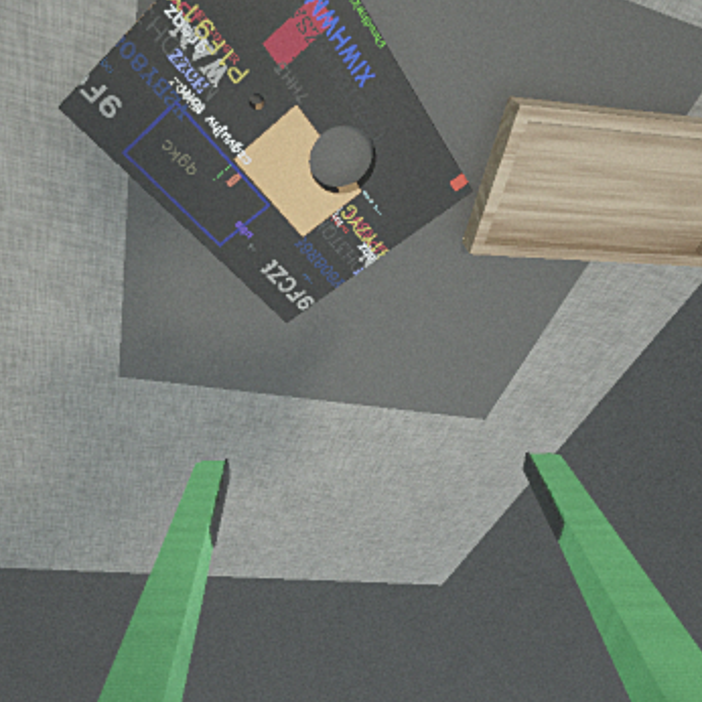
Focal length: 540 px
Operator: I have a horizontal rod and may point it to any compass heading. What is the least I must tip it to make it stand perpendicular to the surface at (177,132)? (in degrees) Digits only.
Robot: 90
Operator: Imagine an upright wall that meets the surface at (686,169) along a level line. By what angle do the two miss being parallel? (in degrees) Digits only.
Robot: 90
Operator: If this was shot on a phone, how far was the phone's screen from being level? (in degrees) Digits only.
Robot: 41
